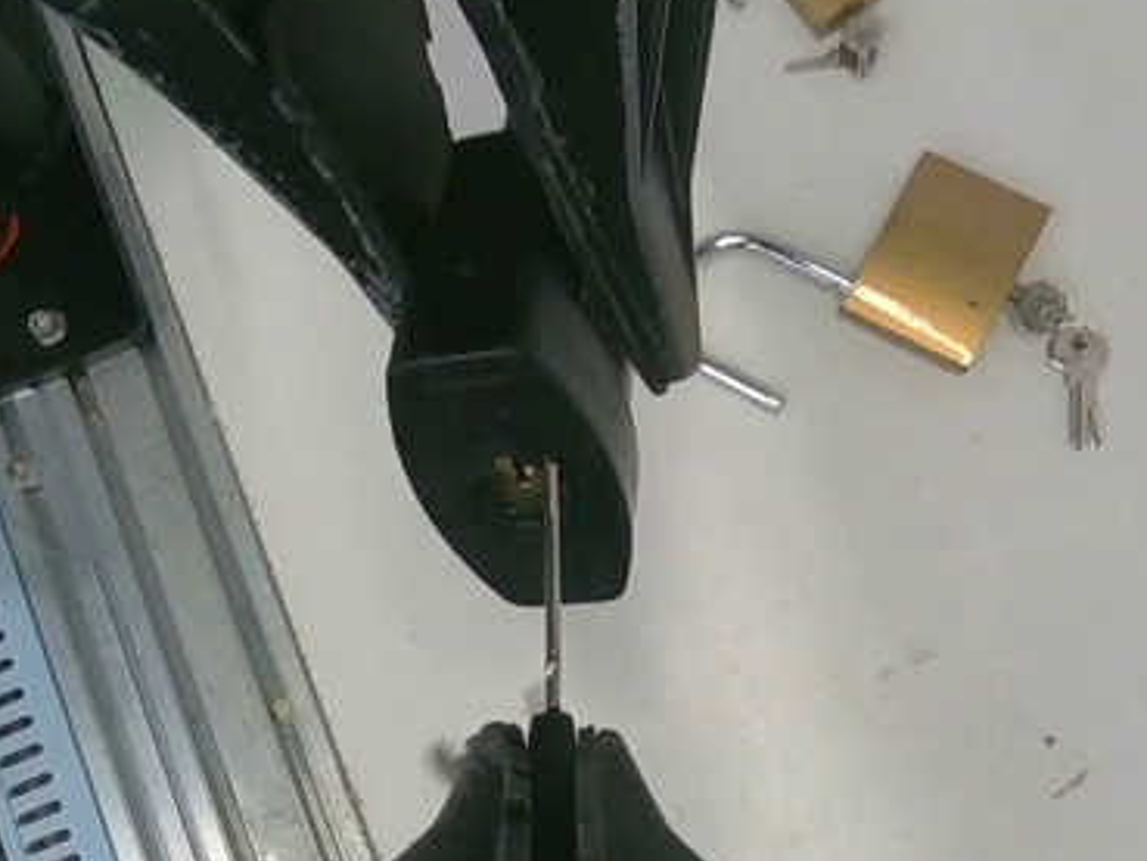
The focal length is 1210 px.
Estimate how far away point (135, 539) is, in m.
0.451
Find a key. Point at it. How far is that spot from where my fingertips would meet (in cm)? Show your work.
Where the fingertips would meet: at (558, 752), depth ≈ 14.9 cm
Key: at (1080, 352), depth ≈ 43.0 cm
Forward = object depth − fingertip depth = 43.0 − 14.9 = 28.1 cm
Right of the fingertips ≈ 18.3 cm
Down from the fingertips ≈ -10.9 cm
Distance = √(forward² + right² + down²) = √(28.1² + 18.3² + (-10.9)²) = 35.3 cm
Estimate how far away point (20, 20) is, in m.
0.472
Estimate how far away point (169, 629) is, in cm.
44.6
